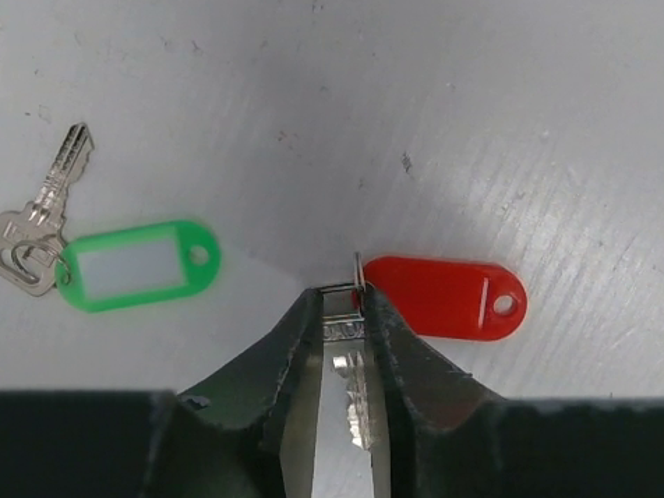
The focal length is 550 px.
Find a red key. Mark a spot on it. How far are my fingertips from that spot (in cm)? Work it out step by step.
Where the fingertips would meet: pixel (345, 299), depth: about 14.9 cm
Red key: pixel (445, 297), depth: about 15.3 cm
Forward = object depth - fingertip depth = 15.3 - 14.9 = 0.4 cm
Right of the fingertips: about 2.8 cm
Down from the fingertips: about 0.0 cm
Total distance = sqrt(forward^2 + right^2 + down^2) = sqrt(0.4^2 + 2.8^2 + 0.0^2) = 2.8 cm
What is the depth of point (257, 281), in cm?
15.7
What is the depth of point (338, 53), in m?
0.14
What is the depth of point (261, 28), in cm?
14.5
